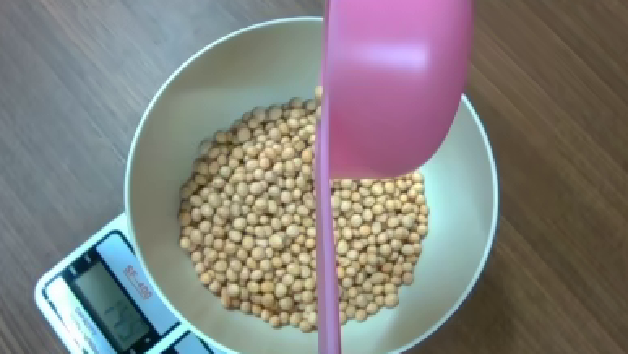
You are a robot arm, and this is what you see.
Relative to the surface at [395, 52], how far back does the bowl @ [477, 213] sit (centimetres)? No need to be exact.
Answer:
About 13 cm further away.
Relative to the pink scoop @ [396, 34], how far back does the surface at [463, 176] sit (centimetres)? No need to be exact.
Answer:
About 15 cm further away.
Relative to the surface at [421, 64], how far back does the surface at [511, 336] sit (centimetres)? No need to be exact.
Answer:
About 20 cm further away.
What is the depth value of the surface at [218, 216] (centimetres)? No need to be exact.
Answer:
About 27 cm from the camera.
Distance of the pink scoop @ [396, 34] relative to the surface at [172, 346] (centimetres)? No need to be exact.
Answer:
About 24 cm, straight-line.
Checking: how far is the surface at [172, 346] from my camera right now (centimetres)? No need to be exact.
Answer:
Somewhere near 29 cm.
In this image, is the surface at [39, 213] over 60 cm away from the camera? (yes/no)
Answer:
No
dist the bowl @ [477, 213] to the surface at [218, 216] (centimetres)? No need to be exact.
Answer:
roughly 13 cm
